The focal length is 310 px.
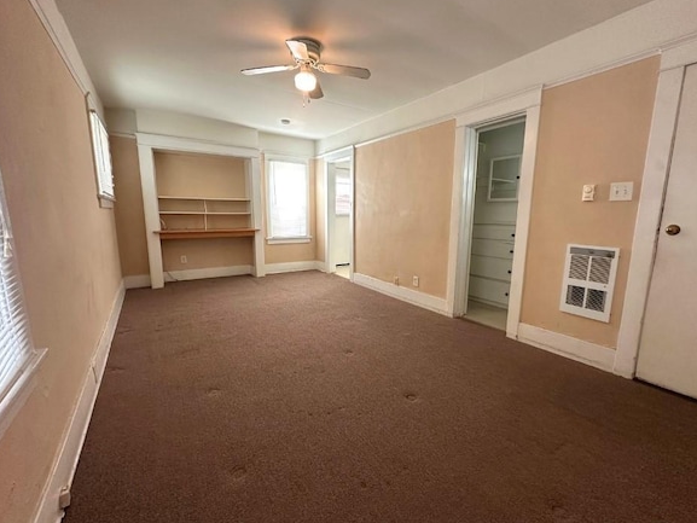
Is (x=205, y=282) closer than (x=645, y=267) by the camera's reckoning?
No

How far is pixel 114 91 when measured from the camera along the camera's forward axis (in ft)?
11.8

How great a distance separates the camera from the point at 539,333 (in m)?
2.60

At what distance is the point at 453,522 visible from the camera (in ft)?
3.74

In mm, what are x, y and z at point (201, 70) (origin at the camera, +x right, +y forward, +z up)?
(-1354, 2973, 1767)

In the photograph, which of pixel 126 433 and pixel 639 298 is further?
pixel 639 298

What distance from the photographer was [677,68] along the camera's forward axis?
178cm

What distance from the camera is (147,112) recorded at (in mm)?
4285

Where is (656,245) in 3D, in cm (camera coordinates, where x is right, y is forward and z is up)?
(199, 194, 10)

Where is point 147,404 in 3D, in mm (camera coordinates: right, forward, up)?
(-1170, 1893, -838)

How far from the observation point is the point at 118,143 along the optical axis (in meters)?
4.30

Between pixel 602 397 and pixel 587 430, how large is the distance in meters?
0.42

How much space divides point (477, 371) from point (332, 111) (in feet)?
11.4

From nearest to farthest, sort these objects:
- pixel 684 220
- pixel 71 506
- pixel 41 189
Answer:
pixel 71 506, pixel 41 189, pixel 684 220

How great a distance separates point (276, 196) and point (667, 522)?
18.0 ft

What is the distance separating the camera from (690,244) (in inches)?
71.5

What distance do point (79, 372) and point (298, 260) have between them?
4.24 m

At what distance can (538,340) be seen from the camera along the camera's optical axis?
2607 millimetres

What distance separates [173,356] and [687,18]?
4.00 m

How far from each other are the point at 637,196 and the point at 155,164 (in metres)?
5.61

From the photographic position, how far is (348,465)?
55.7 inches

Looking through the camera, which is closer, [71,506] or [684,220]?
[71,506]

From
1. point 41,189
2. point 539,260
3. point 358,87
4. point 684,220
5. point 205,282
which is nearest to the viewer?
point 41,189
